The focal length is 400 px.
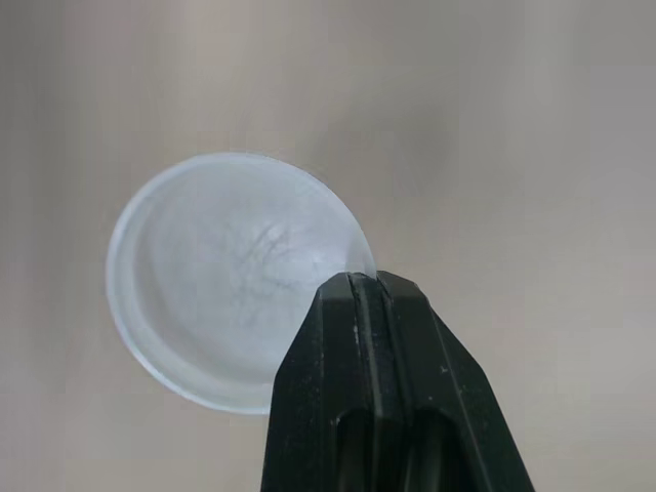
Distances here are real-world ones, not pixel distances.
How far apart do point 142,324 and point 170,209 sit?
0.032 m

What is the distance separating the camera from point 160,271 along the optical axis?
11.2 centimetres

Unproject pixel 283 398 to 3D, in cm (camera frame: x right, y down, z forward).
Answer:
(-0.7, 2.3, 6.0)

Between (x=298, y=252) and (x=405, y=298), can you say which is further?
(x=298, y=252)

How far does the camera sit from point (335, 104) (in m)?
0.164

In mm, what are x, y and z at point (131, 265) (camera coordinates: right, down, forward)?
(-53, 5, 108)

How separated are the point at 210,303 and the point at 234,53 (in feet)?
0.352

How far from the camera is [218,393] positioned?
4.39 inches

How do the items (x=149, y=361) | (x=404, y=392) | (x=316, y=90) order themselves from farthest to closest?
(x=316, y=90)
(x=149, y=361)
(x=404, y=392)

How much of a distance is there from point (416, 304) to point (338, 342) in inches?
0.66

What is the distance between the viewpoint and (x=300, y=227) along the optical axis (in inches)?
4.69

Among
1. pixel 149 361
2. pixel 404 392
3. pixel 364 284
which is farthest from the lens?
pixel 149 361

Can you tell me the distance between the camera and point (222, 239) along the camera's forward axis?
4.59 inches

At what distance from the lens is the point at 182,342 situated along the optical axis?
0.373 ft

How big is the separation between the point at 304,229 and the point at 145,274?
0.152 feet

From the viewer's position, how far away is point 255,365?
0.385 ft

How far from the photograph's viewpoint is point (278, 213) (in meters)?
0.118

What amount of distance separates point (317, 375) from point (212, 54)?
0.491ft

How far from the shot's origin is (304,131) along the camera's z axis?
16.2 centimetres

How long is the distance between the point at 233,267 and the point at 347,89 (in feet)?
0.302

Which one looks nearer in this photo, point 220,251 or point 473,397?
point 473,397

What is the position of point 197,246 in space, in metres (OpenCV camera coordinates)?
(-0.038, 0.000, 0.115)

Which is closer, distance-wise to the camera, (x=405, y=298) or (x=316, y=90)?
(x=405, y=298)
